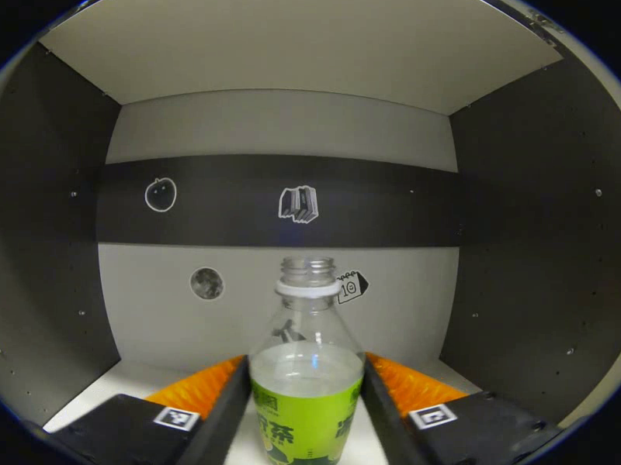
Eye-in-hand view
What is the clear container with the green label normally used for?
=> It is normally used for holding a drink.
The point at (377, 211) — depth in meters? Tell me briefly.
=> Somewhere near 0.296m.
please estimate depth for the spot near (133, 380)
Give it in meters. Tell me briefly.
=> Approximately 0.223m.
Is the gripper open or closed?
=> Partly open, around the bottle
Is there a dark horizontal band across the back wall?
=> Yes, a dark band runs across the back wall.
